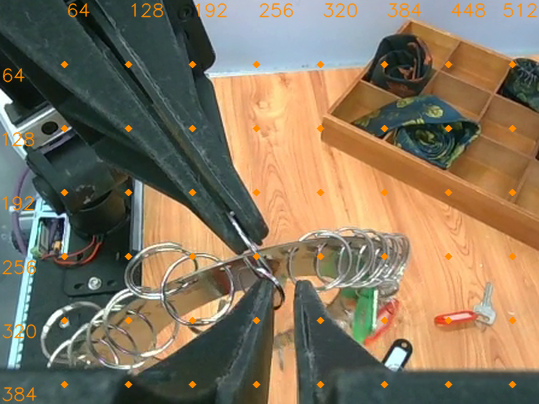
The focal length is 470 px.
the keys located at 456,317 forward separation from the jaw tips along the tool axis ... 17.9cm
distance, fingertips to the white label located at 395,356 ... 37.7cm
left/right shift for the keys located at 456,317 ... 17.4cm to the right
